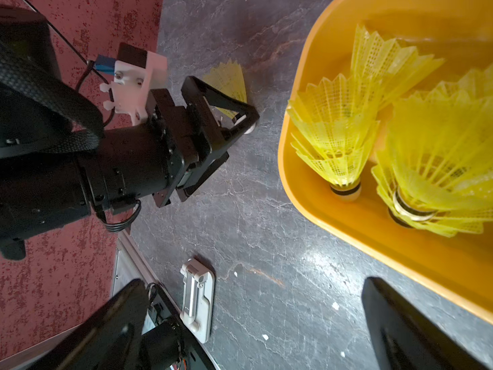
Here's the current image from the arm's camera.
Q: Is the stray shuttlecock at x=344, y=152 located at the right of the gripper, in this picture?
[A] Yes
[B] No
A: A
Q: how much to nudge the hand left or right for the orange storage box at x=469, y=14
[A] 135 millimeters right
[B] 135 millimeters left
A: A
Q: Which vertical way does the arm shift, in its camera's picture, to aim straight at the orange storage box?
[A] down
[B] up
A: B
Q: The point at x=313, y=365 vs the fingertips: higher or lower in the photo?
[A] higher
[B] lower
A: B
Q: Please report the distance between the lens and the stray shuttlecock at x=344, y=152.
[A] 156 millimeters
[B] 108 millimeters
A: A
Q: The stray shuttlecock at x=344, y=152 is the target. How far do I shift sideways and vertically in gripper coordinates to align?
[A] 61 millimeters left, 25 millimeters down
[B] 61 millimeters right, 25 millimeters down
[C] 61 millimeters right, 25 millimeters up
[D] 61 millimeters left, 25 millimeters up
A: C
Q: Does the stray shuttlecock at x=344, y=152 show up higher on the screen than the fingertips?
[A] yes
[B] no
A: A
